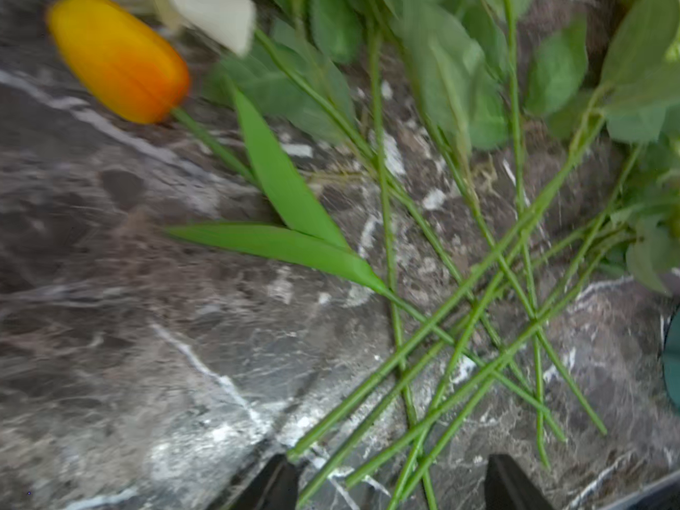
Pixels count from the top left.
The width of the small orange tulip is 3 cm.
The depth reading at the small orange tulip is 13 cm.
